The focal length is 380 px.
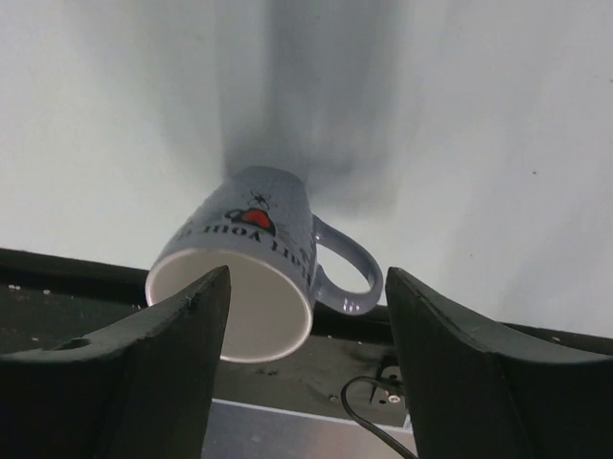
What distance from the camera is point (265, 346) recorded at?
169 mm

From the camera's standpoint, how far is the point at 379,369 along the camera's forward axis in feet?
1.00

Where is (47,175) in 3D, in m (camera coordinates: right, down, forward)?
(-0.166, -0.036, 0.233)

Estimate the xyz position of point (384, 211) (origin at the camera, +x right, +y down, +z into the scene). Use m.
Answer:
(0.043, -0.012, 0.219)

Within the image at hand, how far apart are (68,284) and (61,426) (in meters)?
0.29

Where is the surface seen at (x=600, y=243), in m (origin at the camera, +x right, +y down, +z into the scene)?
(0.167, 0.007, 0.214)

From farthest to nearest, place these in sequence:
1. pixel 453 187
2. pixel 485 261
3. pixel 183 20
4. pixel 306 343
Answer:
1. pixel 306 343
2. pixel 485 261
3. pixel 453 187
4. pixel 183 20

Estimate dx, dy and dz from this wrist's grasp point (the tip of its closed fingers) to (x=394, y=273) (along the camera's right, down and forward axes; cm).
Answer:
(3.2, -0.1, -1.0)

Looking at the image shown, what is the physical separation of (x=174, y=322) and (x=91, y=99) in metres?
0.17

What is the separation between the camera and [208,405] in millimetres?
119

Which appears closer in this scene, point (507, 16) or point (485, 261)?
point (507, 16)

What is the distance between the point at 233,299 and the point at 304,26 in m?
0.13

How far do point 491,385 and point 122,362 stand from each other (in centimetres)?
6.5

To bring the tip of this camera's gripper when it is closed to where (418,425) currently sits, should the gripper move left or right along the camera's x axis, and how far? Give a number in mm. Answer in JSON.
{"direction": "right", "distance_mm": 32}

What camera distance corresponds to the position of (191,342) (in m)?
0.10

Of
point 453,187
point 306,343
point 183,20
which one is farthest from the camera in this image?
point 306,343

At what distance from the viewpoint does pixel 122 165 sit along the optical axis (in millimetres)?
222

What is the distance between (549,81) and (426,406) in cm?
15.3

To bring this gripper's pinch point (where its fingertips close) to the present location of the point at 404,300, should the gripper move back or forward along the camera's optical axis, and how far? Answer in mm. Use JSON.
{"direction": "back", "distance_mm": 28}

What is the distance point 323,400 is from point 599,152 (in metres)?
0.28

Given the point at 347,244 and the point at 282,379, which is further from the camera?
the point at 282,379

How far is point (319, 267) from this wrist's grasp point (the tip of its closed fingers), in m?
0.02

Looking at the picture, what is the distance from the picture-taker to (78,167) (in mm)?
227

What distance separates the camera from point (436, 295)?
4.39 inches

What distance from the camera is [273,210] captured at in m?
0.16

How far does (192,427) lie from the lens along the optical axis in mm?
103

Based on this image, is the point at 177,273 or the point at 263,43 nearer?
the point at 177,273
